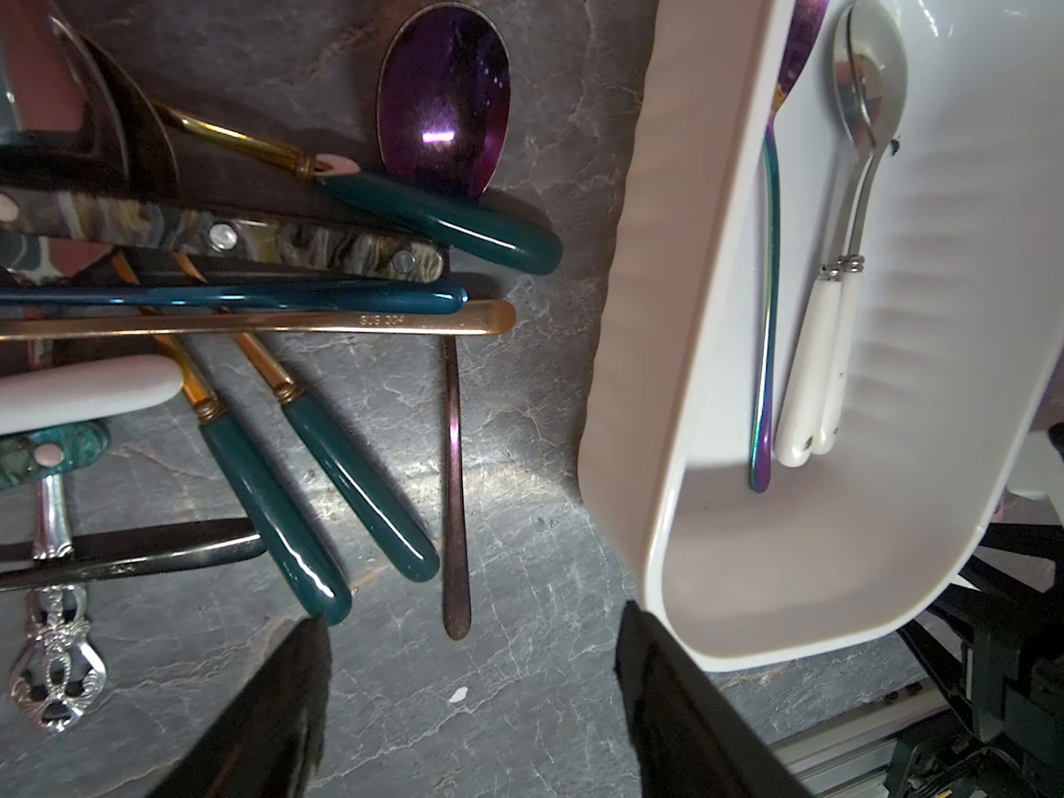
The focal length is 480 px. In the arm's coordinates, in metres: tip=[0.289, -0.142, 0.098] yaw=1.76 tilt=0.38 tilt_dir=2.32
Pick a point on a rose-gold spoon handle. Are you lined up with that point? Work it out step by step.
Rose-gold spoon handle: at (241, 325)
Spot straight below the gripper: (402, 450)
Gap right in the image ≈ -0.046 m
Gap up in the image ≈ 0.049 m
Image right, in the arm's axes = (cos(yaw), sin(yaw)) = (cos(1.76), sin(1.76)) = (-0.188, 0.982)
Image up, in the arm's axes = (-sin(yaw), cos(yaw)) = (-0.982, -0.188)
Move = gap right × image right + gap up × image up = -0.046 × (-0.188, 0.982) + 0.049 × (-0.982, -0.188) = (-0.039, -0.054) m
Target = tip + move = (0.289, -0.142) + (-0.039, -0.054) = (0.250, -0.196) m
Distance to move = √((-0.039)² + (-0.054)²) = 0.067 m
Lined up (within 0.02 m)? 0.067 ≥ 0.02, so no
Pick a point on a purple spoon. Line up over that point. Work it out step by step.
Purple spoon: at (444, 97)
Spot straight below the gripper: (402, 450)
Gap right in the image ≈ 0.012 m
Gap up in the image ≈ 0.105 m
Image right, in the arm's axes = (cos(yaw), sin(yaw)) = (cos(1.76), sin(1.76)) = (-0.188, 0.982)
Image up, in the arm's axes = (-sin(yaw), cos(yaw)) = (-0.982, -0.188)
Move = gap right × image right + gap up × image up = 0.012 × (-0.188, 0.982) + 0.105 × (-0.982, -0.188) = (-0.105, -0.008) m
Target = tip + move = (0.289, -0.142) + (-0.105, -0.008) = (0.184, -0.150) m
Distance to move = √((-0.105)² + (-0.008)²) = 0.105 m
Already lined up (within 0.02 m)? 0.105 ≥ 0.02, so no
